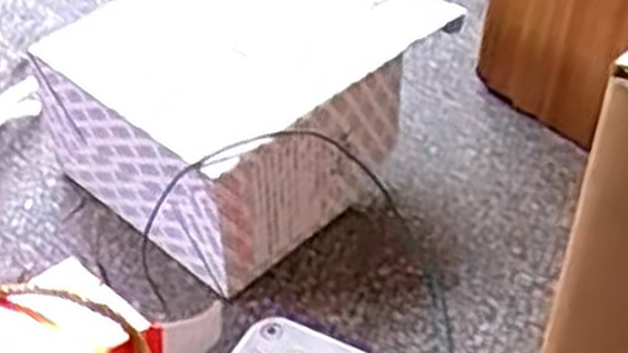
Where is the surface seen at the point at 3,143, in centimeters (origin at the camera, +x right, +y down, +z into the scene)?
(-19.6, -2.1, 60.8)

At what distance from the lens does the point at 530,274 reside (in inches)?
20.79

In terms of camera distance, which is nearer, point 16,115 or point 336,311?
point 336,311

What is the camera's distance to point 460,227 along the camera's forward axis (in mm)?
552

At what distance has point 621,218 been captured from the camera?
0.30 metres

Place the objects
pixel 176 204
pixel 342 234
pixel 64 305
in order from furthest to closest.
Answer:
pixel 342 234 > pixel 176 204 > pixel 64 305

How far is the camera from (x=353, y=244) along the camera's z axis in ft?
1.78

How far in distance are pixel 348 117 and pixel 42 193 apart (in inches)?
7.67

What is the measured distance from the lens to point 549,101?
0.62m

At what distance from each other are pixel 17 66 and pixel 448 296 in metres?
0.34

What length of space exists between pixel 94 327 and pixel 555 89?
13.13 inches

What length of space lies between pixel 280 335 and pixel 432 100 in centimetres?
24.5

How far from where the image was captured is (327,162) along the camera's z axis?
51.7cm

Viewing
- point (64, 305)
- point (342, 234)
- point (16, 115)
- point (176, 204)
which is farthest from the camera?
point (16, 115)

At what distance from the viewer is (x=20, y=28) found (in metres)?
0.69

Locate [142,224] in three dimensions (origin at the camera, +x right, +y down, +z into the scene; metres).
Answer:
(-0.097, 0.027, 0.546)

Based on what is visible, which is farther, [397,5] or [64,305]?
[397,5]

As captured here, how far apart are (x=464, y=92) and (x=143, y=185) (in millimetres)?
231

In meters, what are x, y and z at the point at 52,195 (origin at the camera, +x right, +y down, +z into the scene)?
(-0.157, 0.011, 0.577)

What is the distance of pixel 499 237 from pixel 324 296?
4.15 inches

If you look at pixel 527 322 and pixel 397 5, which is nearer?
pixel 527 322

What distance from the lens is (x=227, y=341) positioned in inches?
19.54

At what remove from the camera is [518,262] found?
1.752ft
